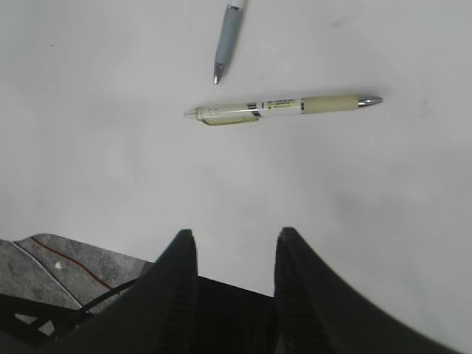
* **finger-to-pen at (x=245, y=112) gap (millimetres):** 169
